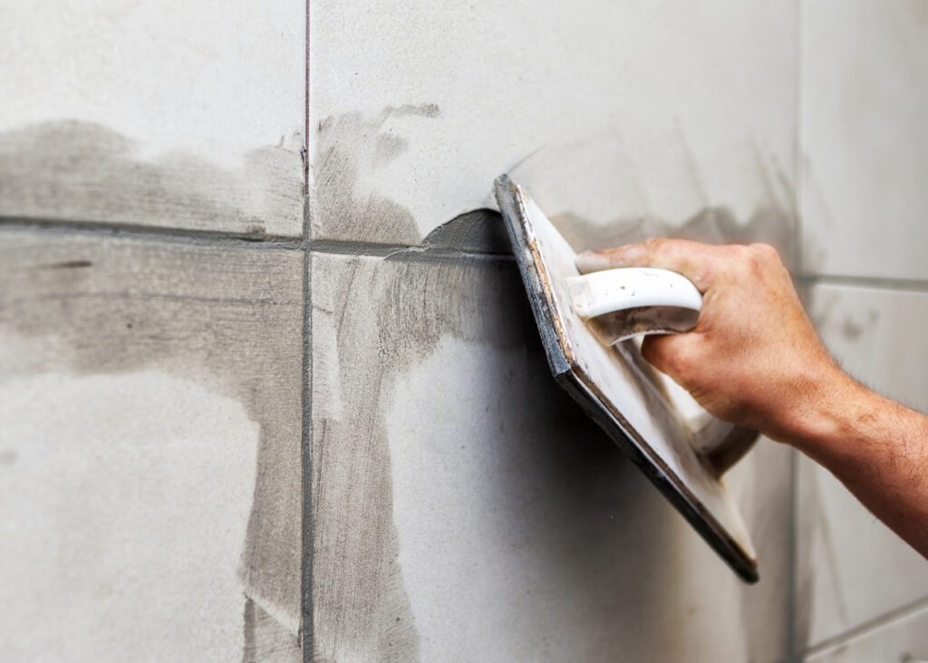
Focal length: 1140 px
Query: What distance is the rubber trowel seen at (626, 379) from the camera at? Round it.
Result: 62 centimeters
